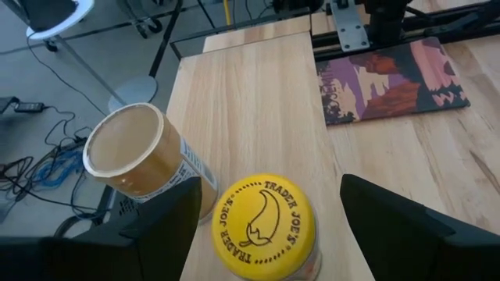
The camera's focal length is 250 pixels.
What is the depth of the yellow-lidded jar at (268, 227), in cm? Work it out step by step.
Physical size ~ 4.7 cm
Opposite edges: (212, 227), (316, 227)
Apparent size = 316 - 212 = 104 px
Depth = focal length * physical size / apparent size = 250 * 4.7 / 104 = 11.3 cm
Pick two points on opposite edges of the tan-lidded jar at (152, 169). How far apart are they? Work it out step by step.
Physical size ~ 5.4 cm
Opposite edges: (136, 200), (175, 129)
Apparent size = sqrt((175 - 136)**2 + (200 - 129)**2) = 81 px
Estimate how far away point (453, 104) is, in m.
0.385
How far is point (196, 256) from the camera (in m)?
0.219
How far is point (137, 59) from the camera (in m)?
2.157
